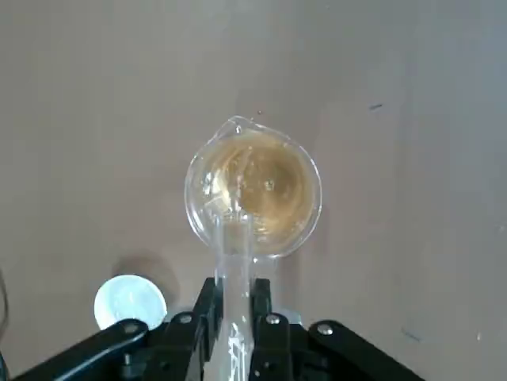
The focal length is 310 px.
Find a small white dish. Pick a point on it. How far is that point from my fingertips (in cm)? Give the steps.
Where the fingertips would meet: at (238, 294), depth ≈ 15.6 cm
Small white dish: at (127, 297), depth ≈ 27.0 cm
Forward = object depth − fingertip depth = 27.0 − 15.6 = 11.4 cm
Right of the fingertips ≈ -10.4 cm
Down from the fingertips ≈ 4.0 cm
Straight-line distance = √(forward² + right² + down²) = √(11.4² + (-10.4)² + 4.0²) = 15.9 cm
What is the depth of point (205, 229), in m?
0.250
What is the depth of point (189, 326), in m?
0.106
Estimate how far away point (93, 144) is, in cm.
27.6
